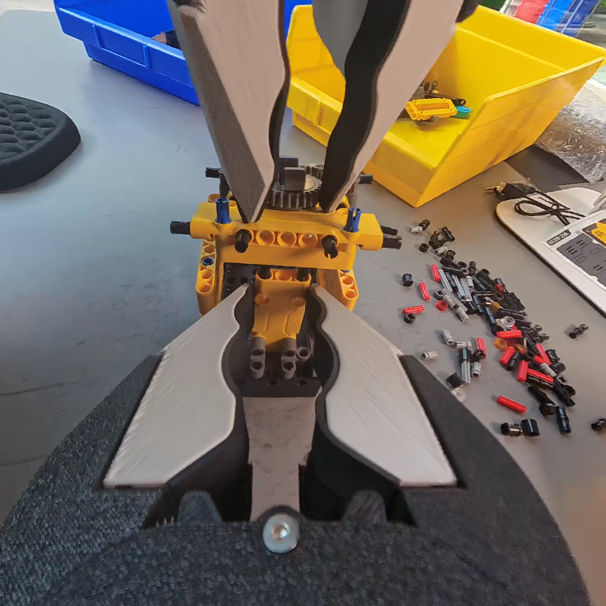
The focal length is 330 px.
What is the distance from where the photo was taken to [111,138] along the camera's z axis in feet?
1.07

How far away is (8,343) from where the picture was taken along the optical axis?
181 mm

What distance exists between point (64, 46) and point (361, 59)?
55.9 cm

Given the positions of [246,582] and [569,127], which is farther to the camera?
[569,127]

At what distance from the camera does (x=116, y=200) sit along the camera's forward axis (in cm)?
27.3

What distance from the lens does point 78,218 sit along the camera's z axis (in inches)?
9.94

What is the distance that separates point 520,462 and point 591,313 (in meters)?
0.16

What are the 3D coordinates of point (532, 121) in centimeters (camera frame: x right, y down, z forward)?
(24.0, -18.9, 37.3)

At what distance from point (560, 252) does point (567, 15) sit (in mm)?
5177

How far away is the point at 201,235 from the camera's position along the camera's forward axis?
0.12 m

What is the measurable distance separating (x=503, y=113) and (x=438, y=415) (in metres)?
0.31

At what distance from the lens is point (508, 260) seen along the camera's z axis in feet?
1.01

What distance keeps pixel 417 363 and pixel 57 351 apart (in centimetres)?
19.8

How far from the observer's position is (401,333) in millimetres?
235

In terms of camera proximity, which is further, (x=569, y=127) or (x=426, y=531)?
(x=569, y=127)

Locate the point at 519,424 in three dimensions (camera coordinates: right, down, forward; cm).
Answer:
(13.1, 7.5, 20.5)

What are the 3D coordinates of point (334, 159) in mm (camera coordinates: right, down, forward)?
(10, -49, 118)

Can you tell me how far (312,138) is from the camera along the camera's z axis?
39.1cm

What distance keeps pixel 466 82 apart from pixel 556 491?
1.701 feet

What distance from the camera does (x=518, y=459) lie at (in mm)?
191
